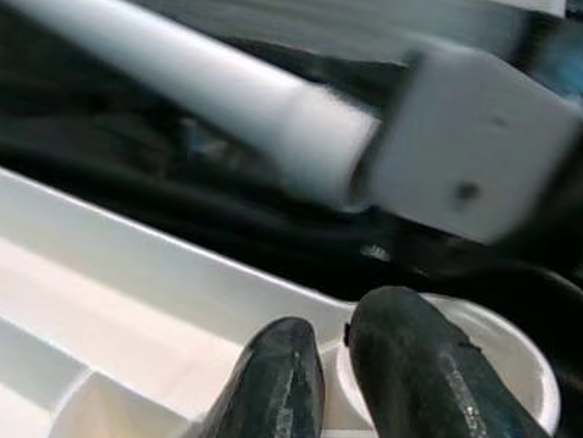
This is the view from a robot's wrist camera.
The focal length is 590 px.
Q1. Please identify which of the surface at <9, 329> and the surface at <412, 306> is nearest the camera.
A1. Should be the surface at <412, 306>.

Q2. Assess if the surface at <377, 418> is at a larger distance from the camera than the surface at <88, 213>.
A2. No

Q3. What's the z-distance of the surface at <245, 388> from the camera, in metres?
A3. 0.071 metres or so.

